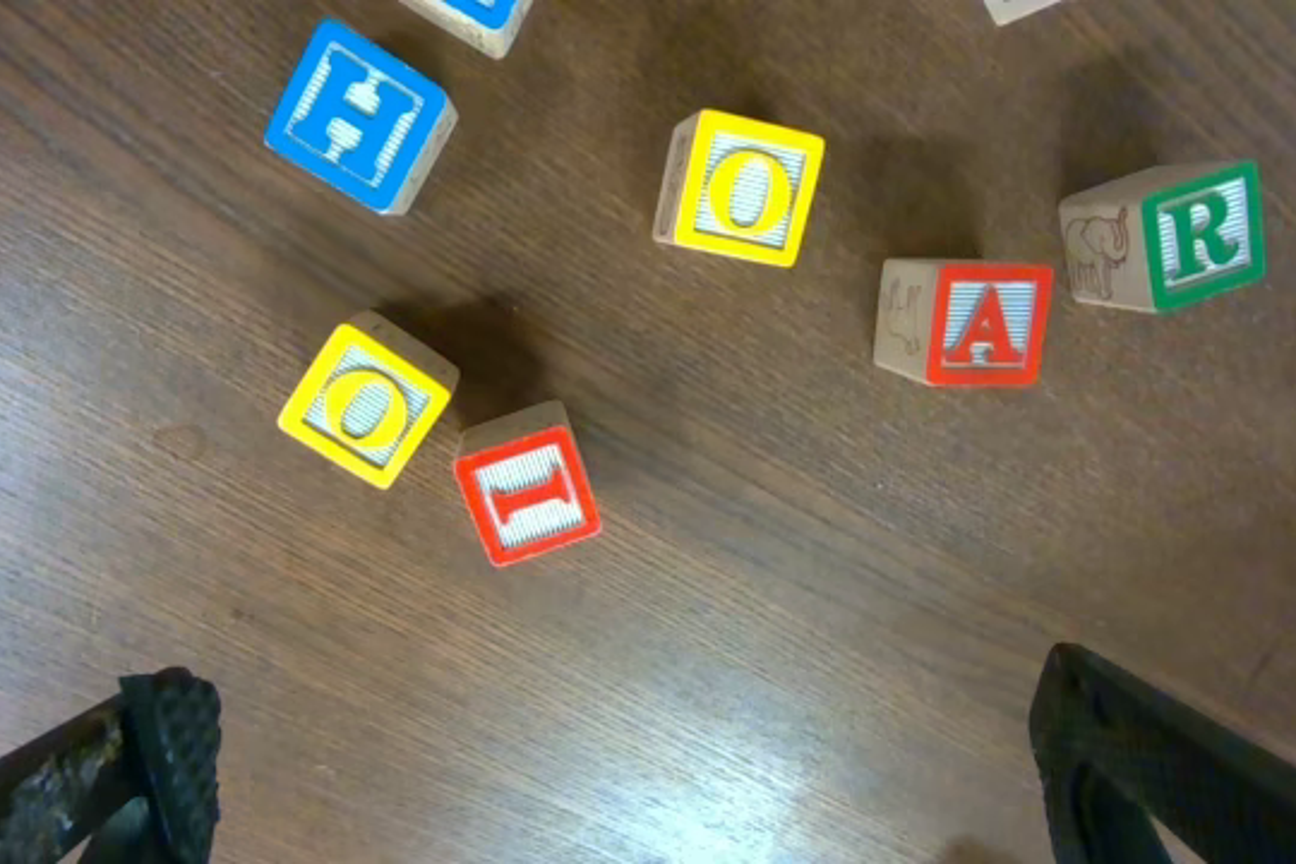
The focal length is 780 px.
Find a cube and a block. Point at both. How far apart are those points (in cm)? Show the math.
Cube: pixel (1162, 229), depth ~ 18.8 cm
Block: pixel (740, 169), depth ~ 17.7 cm
Difference in the image plane ~ 10.6 cm
Depth difference = 18.8 - 17.7 = 1.1 cm
Distance = sqrt(difference in the image plane**2 + depth difference**2) = sqrt(10.6**2 + 1.1**2) = 10.7 cm
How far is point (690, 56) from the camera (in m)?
0.198
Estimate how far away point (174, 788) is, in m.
0.085
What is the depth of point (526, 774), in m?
0.248
